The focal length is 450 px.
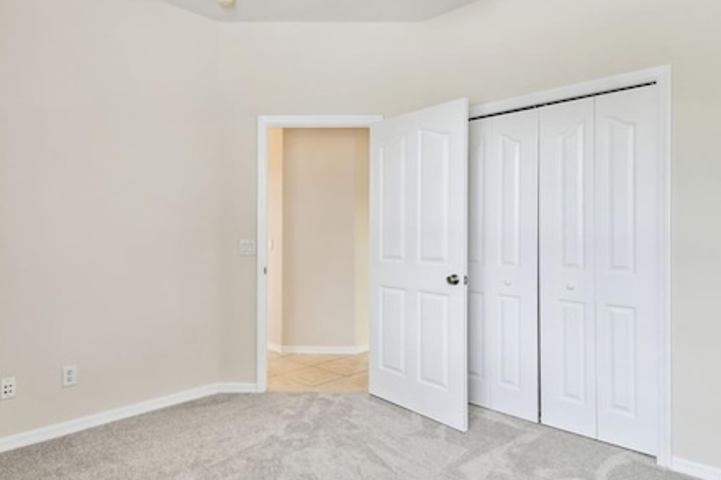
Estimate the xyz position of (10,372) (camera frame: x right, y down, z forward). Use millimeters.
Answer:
(-1970, 747, 2267)

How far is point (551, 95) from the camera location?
9.64 ft

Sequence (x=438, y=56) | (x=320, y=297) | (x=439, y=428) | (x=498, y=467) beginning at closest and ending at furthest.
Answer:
(x=498, y=467)
(x=439, y=428)
(x=438, y=56)
(x=320, y=297)

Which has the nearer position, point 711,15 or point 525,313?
point 711,15

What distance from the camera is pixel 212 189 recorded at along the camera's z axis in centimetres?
326

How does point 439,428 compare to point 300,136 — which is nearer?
point 439,428

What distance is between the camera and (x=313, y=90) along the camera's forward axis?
340 centimetres

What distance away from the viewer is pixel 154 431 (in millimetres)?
2564

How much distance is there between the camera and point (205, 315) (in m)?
3.22

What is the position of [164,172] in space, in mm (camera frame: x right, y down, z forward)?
(-1383, -472, 2996)

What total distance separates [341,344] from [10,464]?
302 cm

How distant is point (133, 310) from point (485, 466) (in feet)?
7.54

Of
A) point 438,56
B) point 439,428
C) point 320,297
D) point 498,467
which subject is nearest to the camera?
point 498,467

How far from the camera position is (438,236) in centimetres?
299

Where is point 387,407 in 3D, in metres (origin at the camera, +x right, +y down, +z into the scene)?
(0.17, 1.17, 3.17)

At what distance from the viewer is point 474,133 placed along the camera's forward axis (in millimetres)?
3292

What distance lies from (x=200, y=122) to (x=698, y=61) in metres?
2.93

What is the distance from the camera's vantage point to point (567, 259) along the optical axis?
293cm

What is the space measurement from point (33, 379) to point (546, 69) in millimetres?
3592

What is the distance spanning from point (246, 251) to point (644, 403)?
2.62 meters

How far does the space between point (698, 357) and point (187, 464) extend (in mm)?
2624

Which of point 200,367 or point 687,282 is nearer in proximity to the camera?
point 687,282

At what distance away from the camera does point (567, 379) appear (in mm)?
2931
